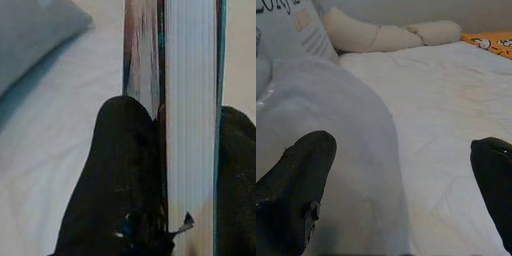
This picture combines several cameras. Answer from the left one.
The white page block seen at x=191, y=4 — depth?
Roughly 6.5 cm.
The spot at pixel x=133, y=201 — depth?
Roughly 6.2 cm.
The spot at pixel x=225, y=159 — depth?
Roughly 6.9 cm.
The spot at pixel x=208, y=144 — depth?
Roughly 6.6 cm.
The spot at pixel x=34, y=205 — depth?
Roughly 33.6 cm.
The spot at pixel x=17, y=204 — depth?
Roughly 34.0 cm.
